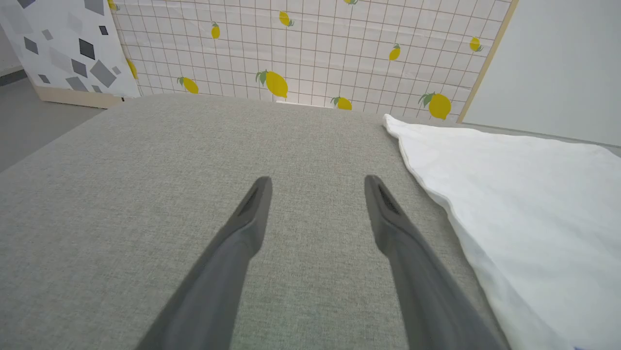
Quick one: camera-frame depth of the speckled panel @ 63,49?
Depth: 0.876 metres.
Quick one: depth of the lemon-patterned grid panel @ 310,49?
Depth: 0.786 metres.
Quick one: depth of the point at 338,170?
Depth: 0.249 metres.
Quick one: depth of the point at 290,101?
Depth: 0.910 metres.
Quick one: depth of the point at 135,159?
Depth: 0.251 metres.
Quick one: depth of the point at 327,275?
Depth: 0.164 metres.
